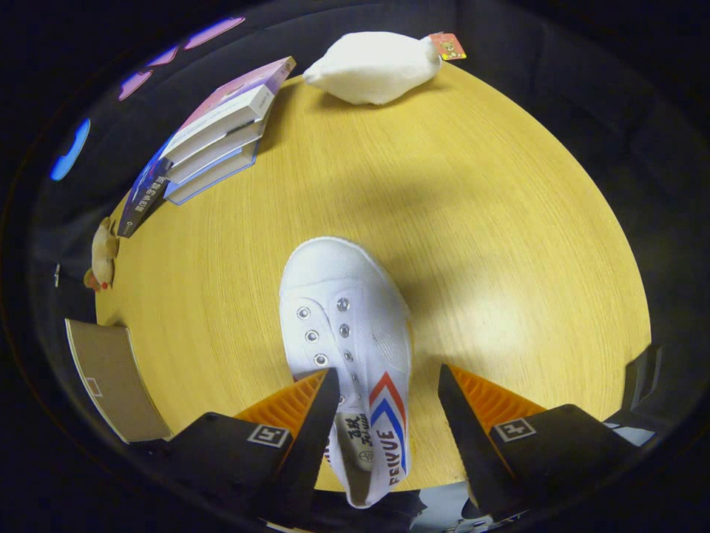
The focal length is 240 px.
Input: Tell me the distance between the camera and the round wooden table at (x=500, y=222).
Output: About 17.2 cm.
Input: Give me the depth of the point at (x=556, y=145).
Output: About 17.0 cm.
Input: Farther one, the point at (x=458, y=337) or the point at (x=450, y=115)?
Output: The point at (x=450, y=115).
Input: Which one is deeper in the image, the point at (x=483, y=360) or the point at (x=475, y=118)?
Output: The point at (x=475, y=118).
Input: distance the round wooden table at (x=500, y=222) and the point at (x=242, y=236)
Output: About 25.1 cm.
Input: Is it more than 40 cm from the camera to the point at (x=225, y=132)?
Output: Nope.
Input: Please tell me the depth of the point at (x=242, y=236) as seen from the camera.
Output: About 24.2 cm.
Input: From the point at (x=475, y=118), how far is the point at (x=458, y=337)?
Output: About 27.4 cm.
